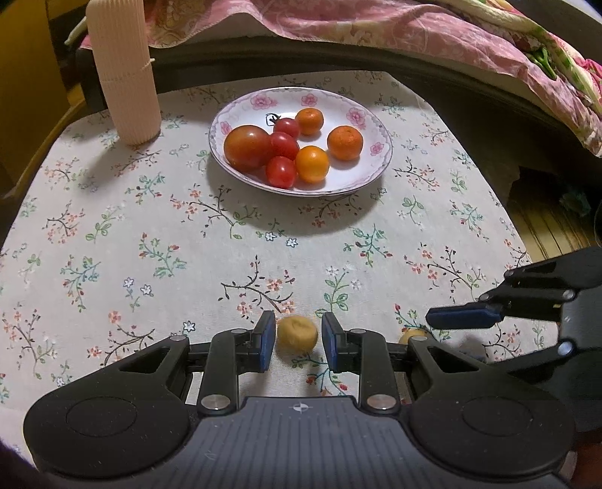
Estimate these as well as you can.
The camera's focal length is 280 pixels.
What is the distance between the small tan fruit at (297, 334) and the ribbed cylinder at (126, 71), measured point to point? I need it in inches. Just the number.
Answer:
11.2
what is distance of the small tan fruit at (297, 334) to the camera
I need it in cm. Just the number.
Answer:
16.4
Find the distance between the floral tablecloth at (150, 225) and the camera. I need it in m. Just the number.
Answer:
0.224
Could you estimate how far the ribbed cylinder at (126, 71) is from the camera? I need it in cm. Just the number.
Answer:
19.3
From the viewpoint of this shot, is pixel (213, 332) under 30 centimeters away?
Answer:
yes
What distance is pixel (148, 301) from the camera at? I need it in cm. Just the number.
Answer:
19.1
